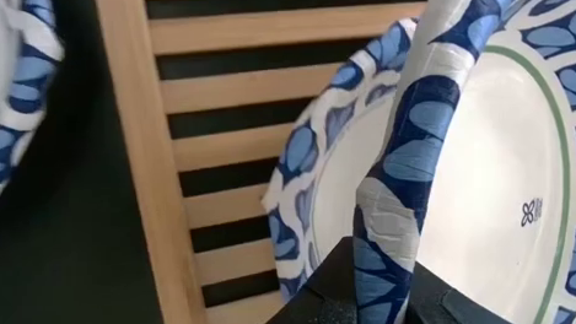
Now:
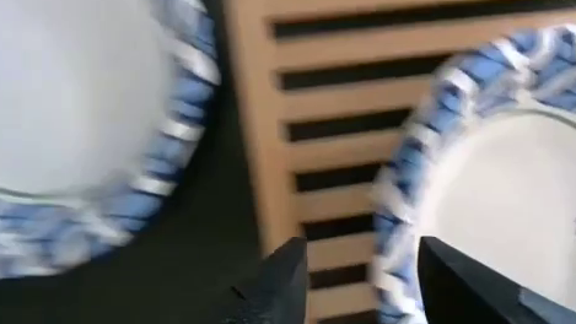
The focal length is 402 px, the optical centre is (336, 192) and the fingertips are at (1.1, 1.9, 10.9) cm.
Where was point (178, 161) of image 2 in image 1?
[10, 157]
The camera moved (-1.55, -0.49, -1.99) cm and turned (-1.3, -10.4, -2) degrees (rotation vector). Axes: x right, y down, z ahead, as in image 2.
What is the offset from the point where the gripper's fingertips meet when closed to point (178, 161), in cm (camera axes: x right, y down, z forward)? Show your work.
Same point in image 1: (10, 157)
Lens distortion: small
Corrected for the turn = (10, 157) rotated by (1.3, 10.4, 2) degrees = (117, 143)
Disparity in x = 117 − 178 = -61 px
Pixels from centre = 117 − 336 = -219 px
Depth = (focal length × move right − pixels from centre × move ahead) ÷ disparity = (402 × (-1.55) − (-219) × (-1.99)) ÷ (-61) = (-623.1 − 435.81) ÷ (-61) = -1058.91 ÷ (-61) = 17.4 cm
Right of the camera = (x − centre x) × depth ÷ focal length = (178 − 336) × 17.4 ÷ 402 = -6.8 cm
Down from the camera = (y − centre y) × depth ÷ focal length = (161 − 192) × 17.4 ÷ 402 = -1.3 cm
From the fingertips = (right, down, depth) − fingertips = (-6.8, -1.3, 17.4) − (1.1, 1.9, 10.9) = (-7.9, -3.2, 6.5) cm
Between the fingers? no
